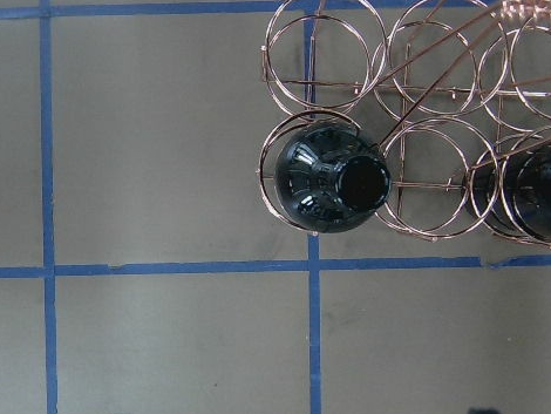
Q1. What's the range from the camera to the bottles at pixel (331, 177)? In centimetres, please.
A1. Around 25.3 centimetres

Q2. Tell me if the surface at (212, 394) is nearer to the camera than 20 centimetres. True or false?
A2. False

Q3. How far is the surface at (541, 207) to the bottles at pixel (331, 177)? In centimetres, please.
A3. Around 18.0 centimetres

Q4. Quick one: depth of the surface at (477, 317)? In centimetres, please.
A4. Around 50.3 centimetres

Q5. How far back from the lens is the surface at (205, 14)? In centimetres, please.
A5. Around 49.8 centimetres

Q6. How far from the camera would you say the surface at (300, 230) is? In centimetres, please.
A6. Around 49.9 centimetres

